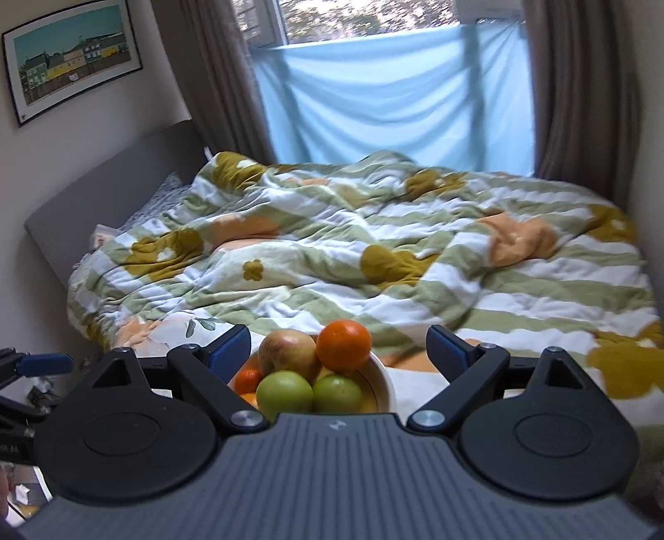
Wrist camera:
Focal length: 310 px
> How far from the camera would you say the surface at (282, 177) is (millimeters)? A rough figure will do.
The estimated depth of the surface at (282, 177) from the camera is 1110 millimeters.
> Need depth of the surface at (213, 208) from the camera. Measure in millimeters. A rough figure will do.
The surface at (213, 208) is at a depth of 1103 millimeters.
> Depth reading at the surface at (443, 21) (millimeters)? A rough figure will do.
The range from the camera to the surface at (443, 21) is 956 millimeters.
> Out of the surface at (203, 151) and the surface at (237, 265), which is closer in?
Between the surface at (237, 265) and the surface at (203, 151), the nearer to the camera turns out to be the surface at (237, 265).
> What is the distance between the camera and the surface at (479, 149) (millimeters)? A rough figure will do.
The surface at (479, 149) has a depth from the camera of 1215 millimeters.
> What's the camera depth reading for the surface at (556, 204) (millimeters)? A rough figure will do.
The picture puts the surface at (556, 204) at a depth of 779 millimeters.
